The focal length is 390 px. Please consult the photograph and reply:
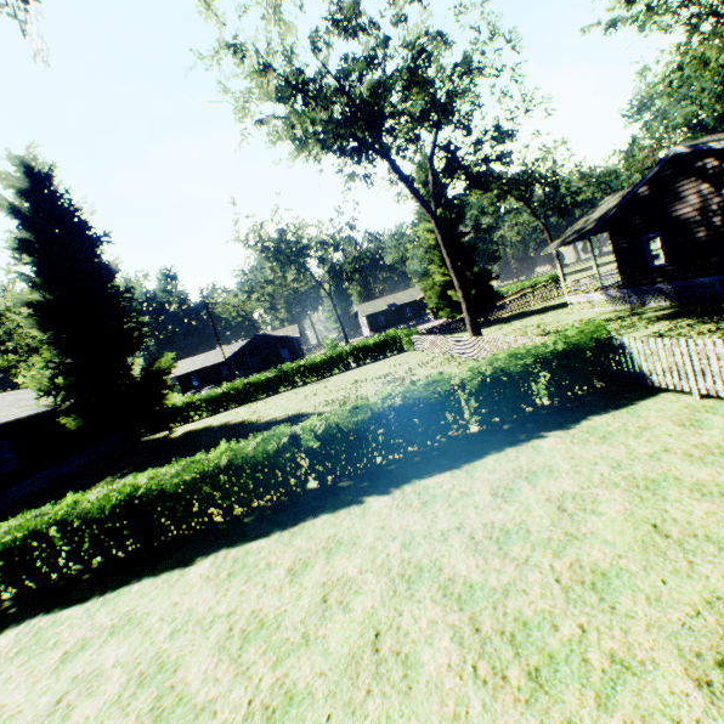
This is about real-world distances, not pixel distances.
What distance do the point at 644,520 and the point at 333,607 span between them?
15.1ft

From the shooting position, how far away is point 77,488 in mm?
20307

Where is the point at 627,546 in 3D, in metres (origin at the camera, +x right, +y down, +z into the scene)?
(3.49, 2.42, 5.21)

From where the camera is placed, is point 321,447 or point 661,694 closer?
point 661,694

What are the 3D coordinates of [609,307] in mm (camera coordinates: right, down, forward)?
(14696, -3208, 23231)

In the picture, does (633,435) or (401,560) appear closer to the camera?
(401,560)

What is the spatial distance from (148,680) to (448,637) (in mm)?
4261

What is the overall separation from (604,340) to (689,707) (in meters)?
8.65

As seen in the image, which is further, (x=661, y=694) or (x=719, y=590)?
(x=719, y=590)

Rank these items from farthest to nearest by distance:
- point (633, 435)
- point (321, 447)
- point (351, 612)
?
point (321, 447) > point (633, 435) > point (351, 612)

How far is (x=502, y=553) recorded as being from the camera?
580 centimetres

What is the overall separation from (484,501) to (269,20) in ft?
71.8

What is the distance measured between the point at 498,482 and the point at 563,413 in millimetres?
3602

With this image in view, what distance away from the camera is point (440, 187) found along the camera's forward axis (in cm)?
2300

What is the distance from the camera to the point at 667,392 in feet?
30.9

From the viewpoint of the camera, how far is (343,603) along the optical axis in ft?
19.1

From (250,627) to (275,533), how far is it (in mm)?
2711

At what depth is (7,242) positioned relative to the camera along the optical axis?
23913 mm

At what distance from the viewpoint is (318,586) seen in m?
6.37

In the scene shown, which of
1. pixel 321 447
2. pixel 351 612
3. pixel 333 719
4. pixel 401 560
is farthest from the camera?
pixel 321 447

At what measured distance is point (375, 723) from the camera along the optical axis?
13.0 ft

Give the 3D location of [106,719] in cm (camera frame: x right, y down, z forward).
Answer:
(-329, 461, 506)

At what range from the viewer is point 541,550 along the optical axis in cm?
560
